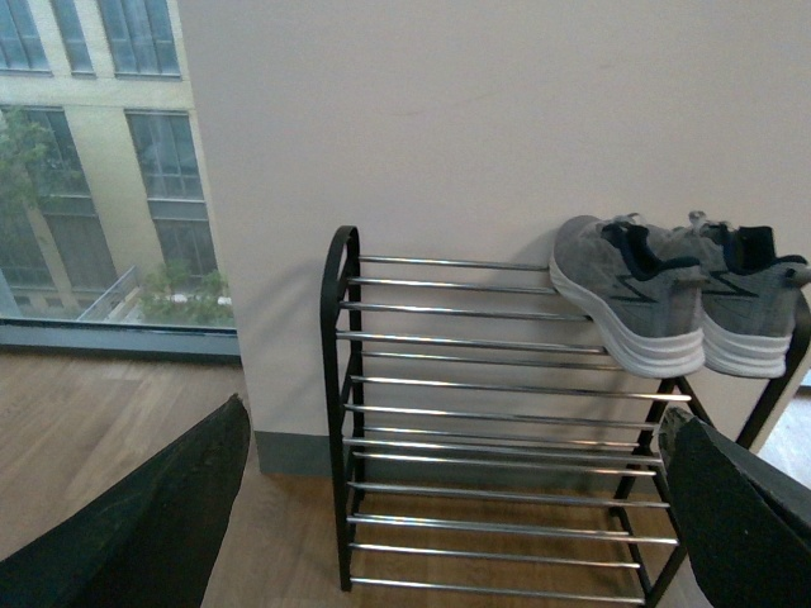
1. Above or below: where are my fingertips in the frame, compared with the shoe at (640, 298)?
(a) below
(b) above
a
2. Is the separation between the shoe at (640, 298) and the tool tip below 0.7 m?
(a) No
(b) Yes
b
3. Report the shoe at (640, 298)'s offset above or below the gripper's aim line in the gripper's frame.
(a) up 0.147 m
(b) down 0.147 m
b
